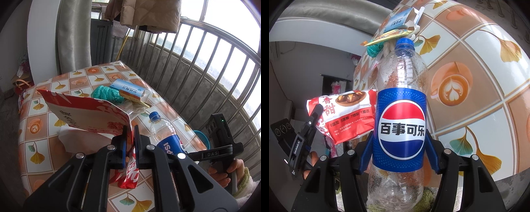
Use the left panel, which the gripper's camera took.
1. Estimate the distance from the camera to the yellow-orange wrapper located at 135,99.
278 millimetres
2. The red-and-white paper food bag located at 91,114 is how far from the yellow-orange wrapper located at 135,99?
175 millimetres
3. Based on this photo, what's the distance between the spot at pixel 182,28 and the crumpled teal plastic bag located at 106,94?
1059 millimetres
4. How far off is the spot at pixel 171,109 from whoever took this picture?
399 millimetres
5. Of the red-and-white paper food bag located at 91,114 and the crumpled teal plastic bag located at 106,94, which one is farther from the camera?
the crumpled teal plastic bag
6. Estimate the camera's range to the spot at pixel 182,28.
720 millimetres
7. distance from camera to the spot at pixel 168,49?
992 millimetres
